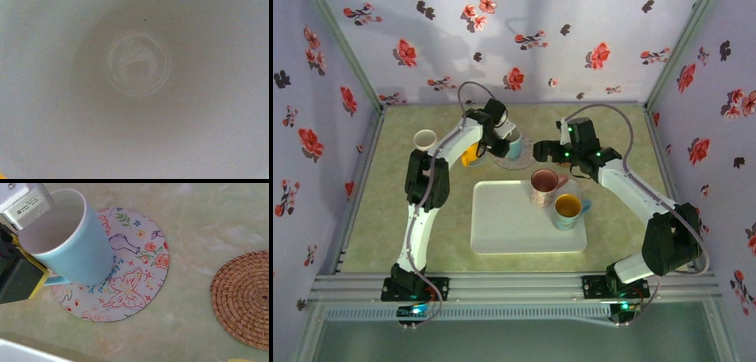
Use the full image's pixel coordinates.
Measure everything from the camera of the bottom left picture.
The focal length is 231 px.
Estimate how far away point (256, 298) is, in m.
0.24
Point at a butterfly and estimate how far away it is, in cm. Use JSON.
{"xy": [133, 276], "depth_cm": 30.0}
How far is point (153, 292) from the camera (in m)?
0.28
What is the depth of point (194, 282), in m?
0.27
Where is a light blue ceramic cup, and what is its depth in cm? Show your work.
Position in the image: (71, 241)
Edges: (49, 269), (96, 215)
Span in pixels = sqrt((96 - 49)^2 + (269 - 215)^2) = 72 px
Physical span: about 7.4 cm
Depth = focal length * physical span / span in pixels = 231 * 7.4 / 72 = 23.7 cm
